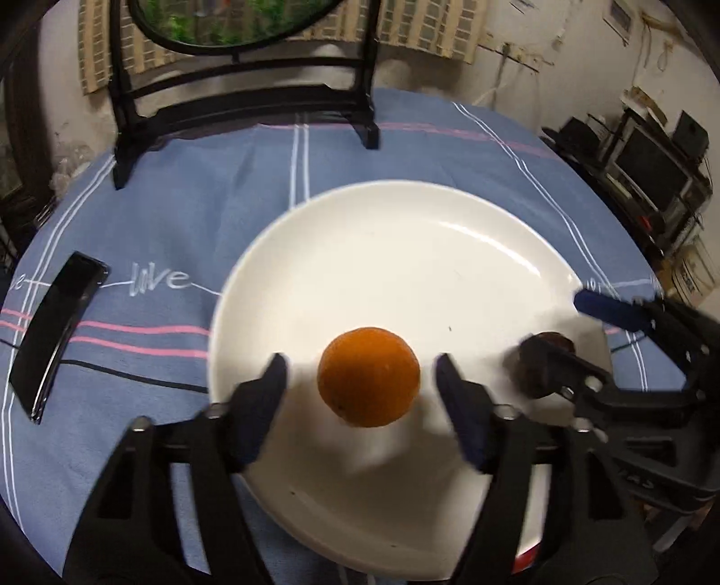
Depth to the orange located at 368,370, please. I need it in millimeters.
Around 104 millimeters.
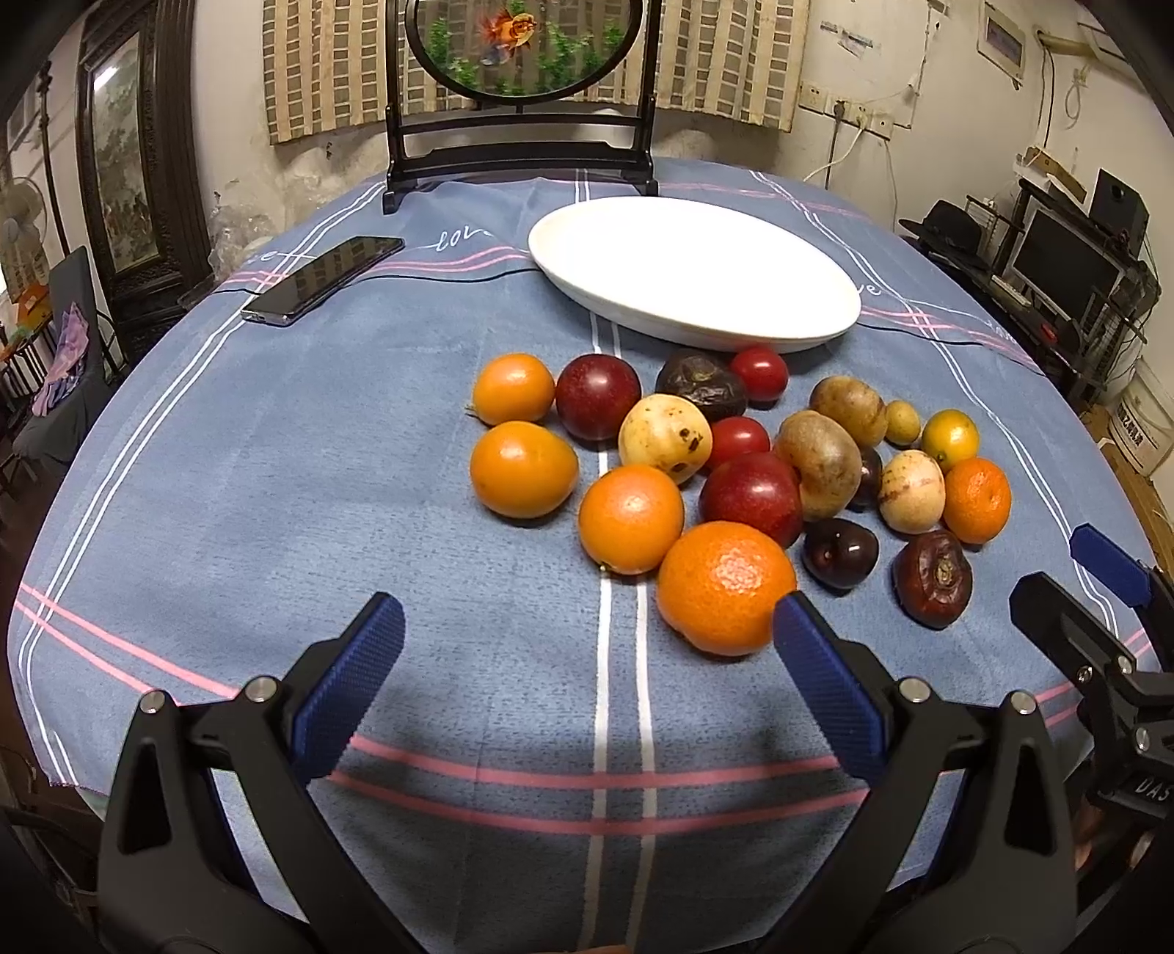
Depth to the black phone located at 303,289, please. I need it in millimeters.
Around 302 millimeters.
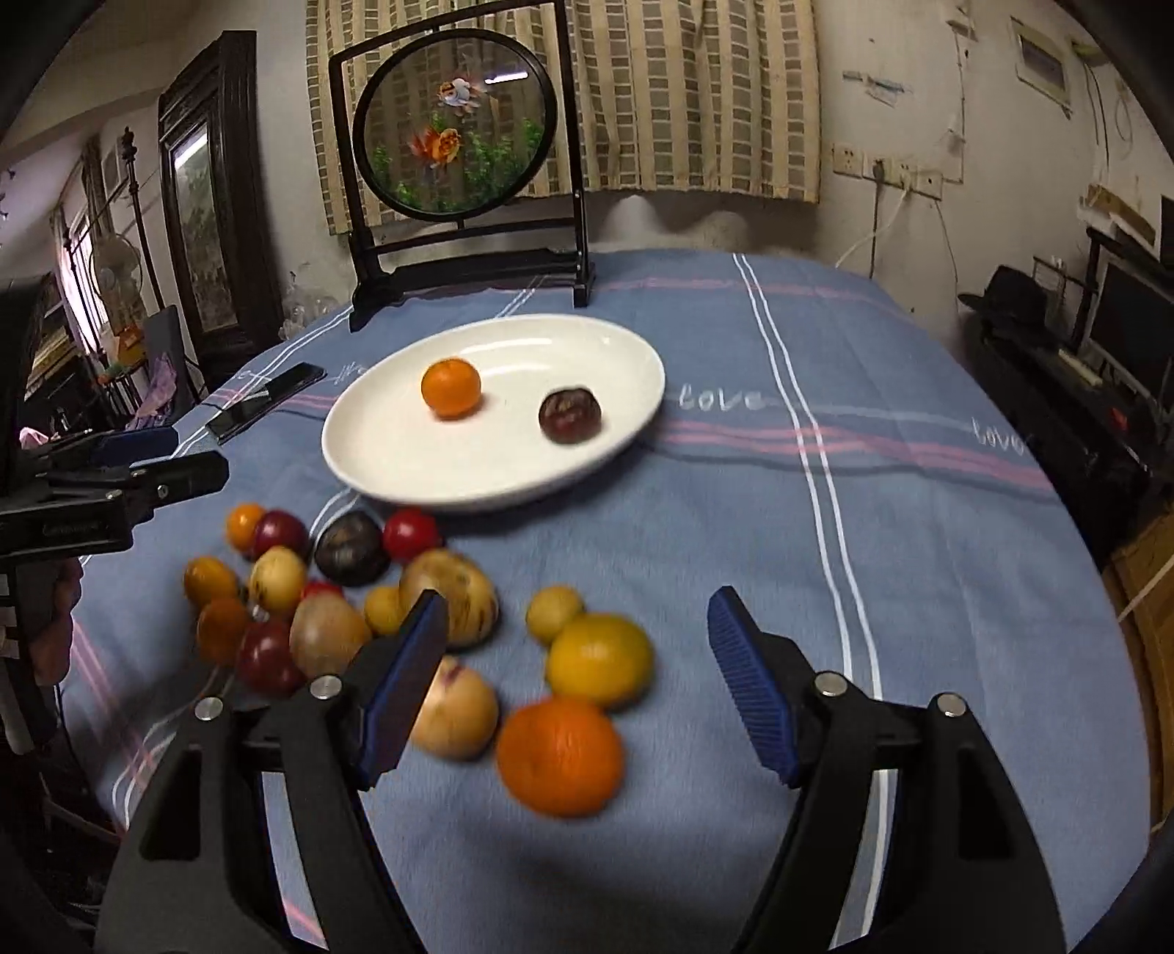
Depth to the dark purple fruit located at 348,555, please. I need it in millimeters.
Around 216 millimeters.
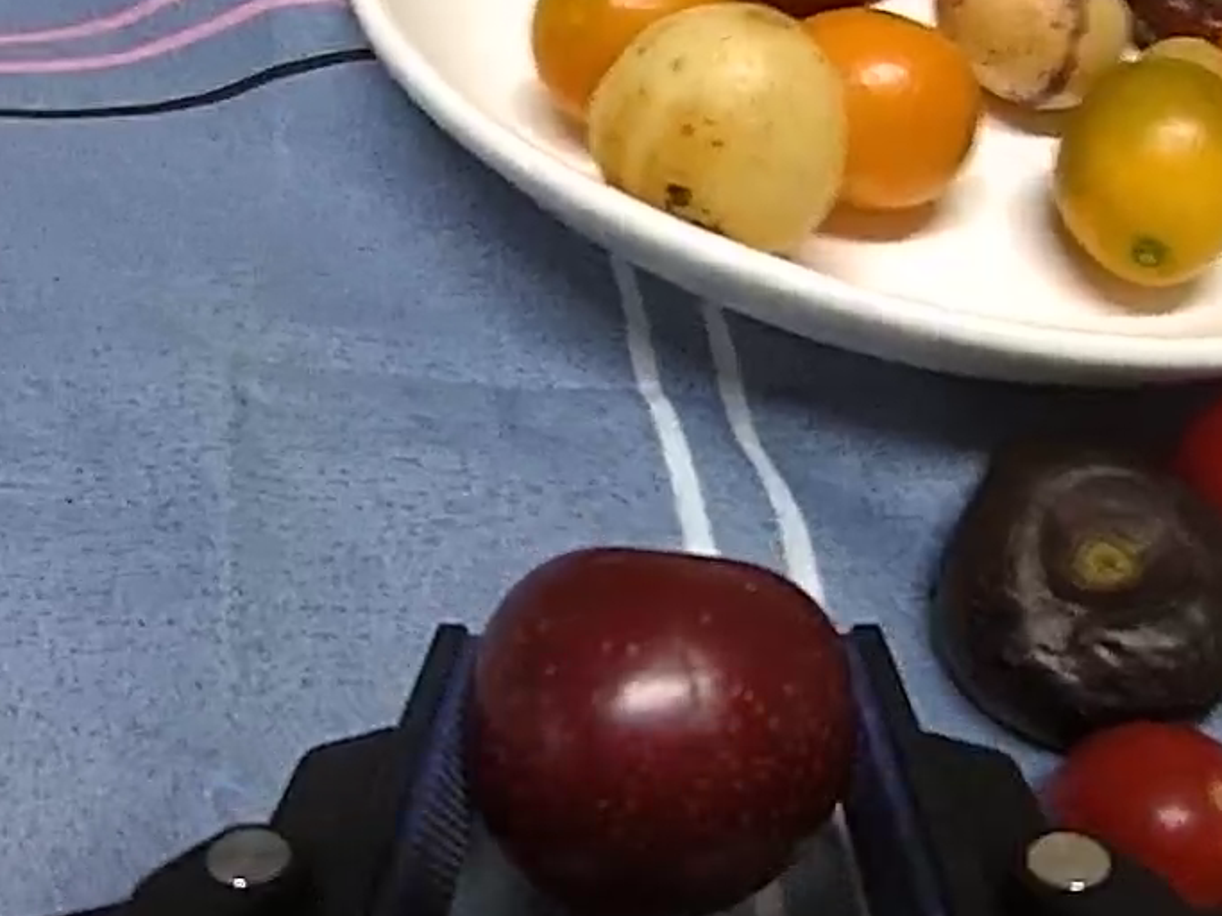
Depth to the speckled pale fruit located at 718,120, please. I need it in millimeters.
Around 151 millimeters.
